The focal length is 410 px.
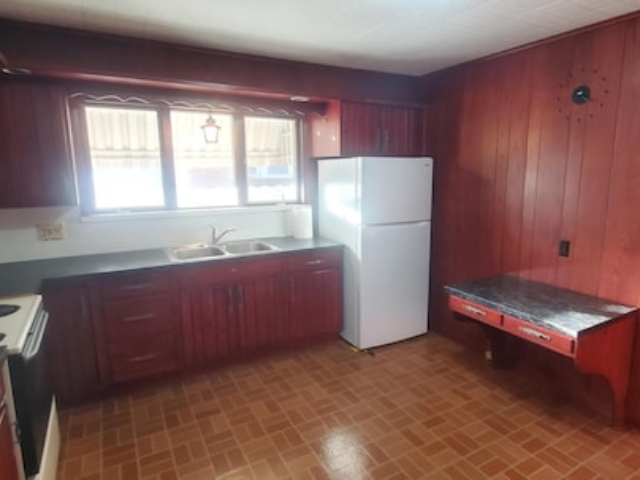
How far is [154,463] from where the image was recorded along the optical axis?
2161 mm

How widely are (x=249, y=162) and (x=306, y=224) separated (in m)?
0.72

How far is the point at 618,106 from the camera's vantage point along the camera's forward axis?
2.22 meters

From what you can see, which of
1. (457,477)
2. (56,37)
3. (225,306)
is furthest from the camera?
(225,306)

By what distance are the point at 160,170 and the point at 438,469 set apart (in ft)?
9.09

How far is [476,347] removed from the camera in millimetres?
3286

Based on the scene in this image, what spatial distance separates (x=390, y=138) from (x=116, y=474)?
9.46 feet

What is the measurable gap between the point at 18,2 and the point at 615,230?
3.38 m

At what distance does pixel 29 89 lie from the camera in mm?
2560

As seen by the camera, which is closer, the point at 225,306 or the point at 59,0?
the point at 59,0

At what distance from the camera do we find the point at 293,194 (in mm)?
3802

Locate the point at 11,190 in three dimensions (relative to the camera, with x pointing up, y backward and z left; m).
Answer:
(0.29, -2.59, 1.83)

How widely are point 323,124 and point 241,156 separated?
744 mm

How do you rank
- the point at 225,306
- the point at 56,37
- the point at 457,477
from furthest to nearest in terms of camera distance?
1. the point at 225,306
2. the point at 56,37
3. the point at 457,477

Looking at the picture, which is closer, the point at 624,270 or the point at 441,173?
the point at 624,270

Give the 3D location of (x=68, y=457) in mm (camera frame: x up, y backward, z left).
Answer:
(-1120, -2220, 1287)

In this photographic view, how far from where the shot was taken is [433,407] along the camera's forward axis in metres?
2.55

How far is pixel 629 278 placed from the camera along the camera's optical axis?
2.25m

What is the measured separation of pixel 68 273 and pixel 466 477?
2.47m

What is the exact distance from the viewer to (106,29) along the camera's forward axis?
2.48 meters

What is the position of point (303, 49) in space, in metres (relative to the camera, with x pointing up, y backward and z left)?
(1.28, -2.81, 0.10)

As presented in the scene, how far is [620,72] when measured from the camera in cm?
220

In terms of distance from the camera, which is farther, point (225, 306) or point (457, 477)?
point (225, 306)
